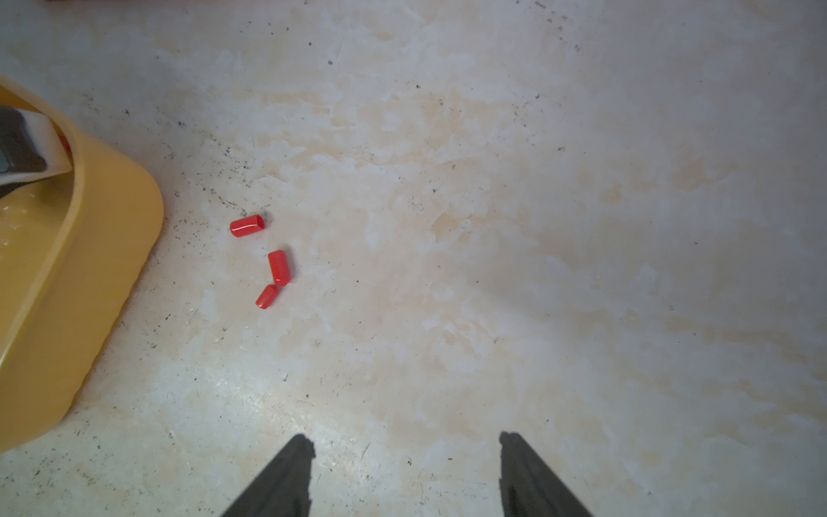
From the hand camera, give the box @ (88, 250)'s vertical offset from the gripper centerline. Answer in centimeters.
A correction of 2.0 cm up.

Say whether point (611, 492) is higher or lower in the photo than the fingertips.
In the photo, point (611, 492) appears lower than the fingertips.

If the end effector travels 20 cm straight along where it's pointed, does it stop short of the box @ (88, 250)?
no

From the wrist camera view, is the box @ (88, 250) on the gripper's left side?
yes

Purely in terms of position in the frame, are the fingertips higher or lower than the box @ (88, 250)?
In the frame, the fingertips appear lower than the box @ (88, 250).

